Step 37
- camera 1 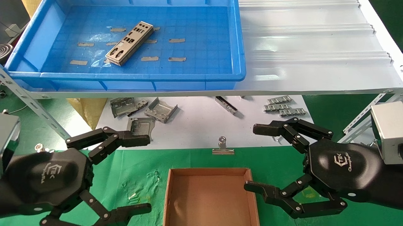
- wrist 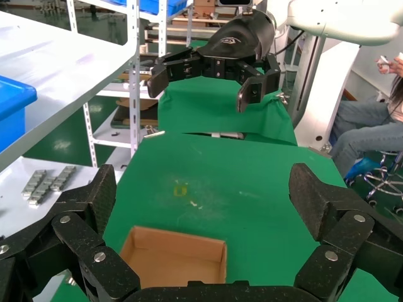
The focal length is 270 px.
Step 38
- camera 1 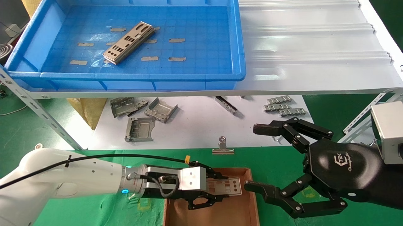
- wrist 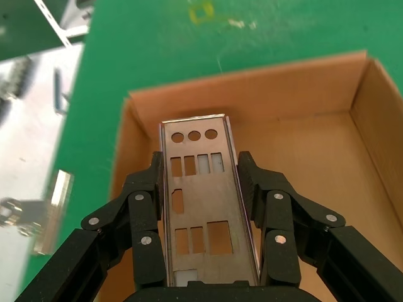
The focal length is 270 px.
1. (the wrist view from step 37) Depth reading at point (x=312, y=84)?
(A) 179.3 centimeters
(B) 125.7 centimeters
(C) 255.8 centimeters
(A) 179.3 centimeters
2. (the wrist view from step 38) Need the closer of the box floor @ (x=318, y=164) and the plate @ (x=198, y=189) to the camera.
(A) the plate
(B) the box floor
(A) the plate
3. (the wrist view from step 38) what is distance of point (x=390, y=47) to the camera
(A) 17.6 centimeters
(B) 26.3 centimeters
(B) 26.3 centimeters
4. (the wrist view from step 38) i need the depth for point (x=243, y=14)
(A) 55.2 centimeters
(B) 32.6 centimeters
(B) 32.6 centimeters
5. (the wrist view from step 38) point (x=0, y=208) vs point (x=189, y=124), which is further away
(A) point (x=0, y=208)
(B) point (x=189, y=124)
(A) point (x=0, y=208)
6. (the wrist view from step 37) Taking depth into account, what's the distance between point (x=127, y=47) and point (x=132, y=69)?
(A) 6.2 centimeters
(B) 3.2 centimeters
(A) 6.2 centimeters
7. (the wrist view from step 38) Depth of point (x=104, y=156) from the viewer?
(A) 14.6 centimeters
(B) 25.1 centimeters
(B) 25.1 centimeters
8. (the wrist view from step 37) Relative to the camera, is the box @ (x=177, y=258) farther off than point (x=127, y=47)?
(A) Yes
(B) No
(B) No
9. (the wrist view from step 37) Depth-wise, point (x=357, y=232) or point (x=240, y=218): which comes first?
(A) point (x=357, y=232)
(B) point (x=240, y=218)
(A) point (x=357, y=232)
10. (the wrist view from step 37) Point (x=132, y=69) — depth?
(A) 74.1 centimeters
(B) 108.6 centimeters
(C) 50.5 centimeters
(A) 74.1 centimeters
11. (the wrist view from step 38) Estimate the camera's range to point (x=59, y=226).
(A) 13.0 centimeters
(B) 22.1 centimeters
(B) 22.1 centimeters
